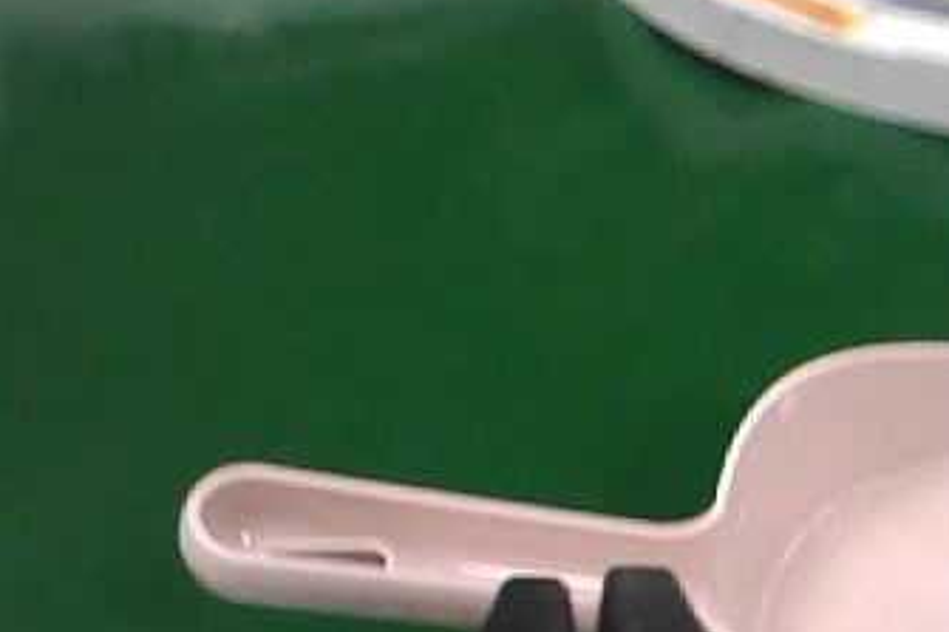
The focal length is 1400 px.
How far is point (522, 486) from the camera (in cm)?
45.0
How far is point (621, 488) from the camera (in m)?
0.45
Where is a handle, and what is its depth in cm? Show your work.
Pixel: (270, 534)
Endpoints: (424, 618), (441, 492)
Size in the image = sqrt((441 - 424)**2 + (618 - 492)**2) = 127 px
Real size ~ 2.9 cm
Distance from the camera = focal length * real size / size in the image = 1400 * 2.9 / 127 = 32.0 cm
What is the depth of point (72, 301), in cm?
52.8
